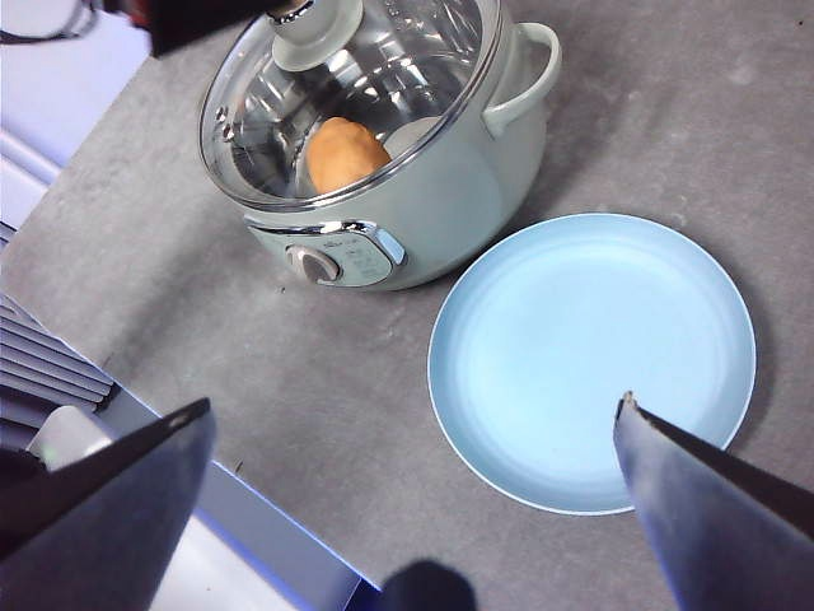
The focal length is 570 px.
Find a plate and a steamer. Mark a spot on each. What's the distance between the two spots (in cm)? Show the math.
Plate: at (592, 358), depth ≈ 38.3 cm
Steamer: at (433, 205), depth ≈ 37.7 cm
Offset across the image ≈ 14.7 cm
Depth offset = 38.3 - 37.7 = 0.6 cm
Total distance = sqrt(offset across the image^2 + depth offset^2) = sqrt(14.7^2 + 0.6^2) = 14.7 cm
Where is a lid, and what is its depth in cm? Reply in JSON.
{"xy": [383, 77], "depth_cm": 51.4}
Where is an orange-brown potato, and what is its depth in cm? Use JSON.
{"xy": [346, 152], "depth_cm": 41.1}
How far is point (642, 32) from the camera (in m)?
0.490
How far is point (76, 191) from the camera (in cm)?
76.6
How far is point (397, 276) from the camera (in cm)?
42.5
